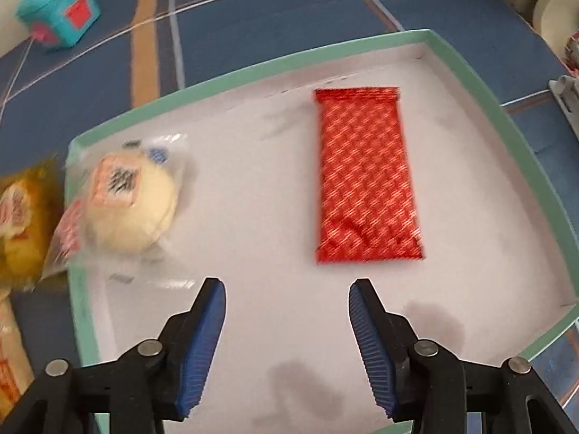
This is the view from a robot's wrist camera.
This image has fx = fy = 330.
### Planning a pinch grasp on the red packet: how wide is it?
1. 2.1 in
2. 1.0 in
1

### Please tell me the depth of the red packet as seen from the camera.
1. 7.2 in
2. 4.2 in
1

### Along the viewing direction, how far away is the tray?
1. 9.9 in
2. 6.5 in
2

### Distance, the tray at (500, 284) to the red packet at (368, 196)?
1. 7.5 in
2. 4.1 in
2

